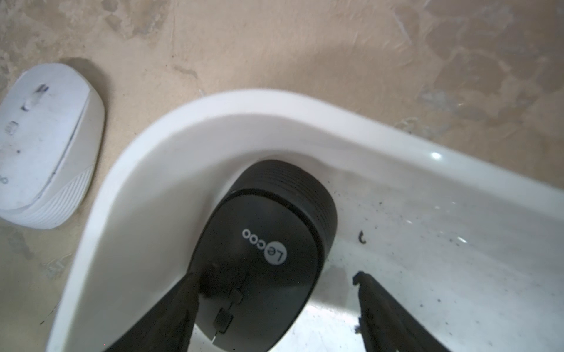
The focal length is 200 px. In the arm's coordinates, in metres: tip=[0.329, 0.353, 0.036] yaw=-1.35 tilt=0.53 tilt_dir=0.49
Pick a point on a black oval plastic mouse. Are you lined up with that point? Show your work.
Black oval plastic mouse: at (261, 251)
Spot straight below the gripper: (279, 287)
Offset right in the image ≈ -0.007 m
Offset up in the image ≈ 0.020 m
Image right, in the arm's axes = (cos(yaw), sin(yaw)) = (cos(-1.35), sin(-1.35)) = (0.219, -0.976)
Image up, in the arm's axes = (-sin(yaw), cos(yaw)) = (0.976, 0.219)
Move = offset right × image right + offset up × image up = -0.007 × (0.219, -0.976) + 0.020 × (0.976, 0.219) = (0.018, 0.011) m
Target = tip + move = (0.329, 0.353) + (0.018, 0.011) = (0.347, 0.364) m
Length of the move = √(0.018² + 0.011²) = 0.021 m
Lined up (within 0.02 m)? 0.021 ≥ 0.02, so no
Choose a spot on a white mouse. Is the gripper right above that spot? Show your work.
White mouse: at (51, 108)
Spot straight below the gripper: (279, 287)
Offset right in the image ≈ -0.135 m
Offset up in the image ≈ 0.086 m
Image right, in the arm's axes = (cos(yaw), sin(yaw)) = (cos(-1.35), sin(-1.35)) = (0.219, -0.976)
Image up, in the arm's axes = (-sin(yaw), cos(yaw)) = (0.976, 0.219)
Move = offset right × image right + offset up × image up = -0.135 × (0.219, -0.976) + 0.086 × (0.976, 0.219) = (0.054, 0.151) m
Target = tip + move = (0.329, 0.353) + (0.054, 0.151) = (0.383, 0.504) m
Length of the move = √(0.054² + 0.151²) = 0.160 m
Lined up (within 0.02 m)? 0.160 ≥ 0.02, so no
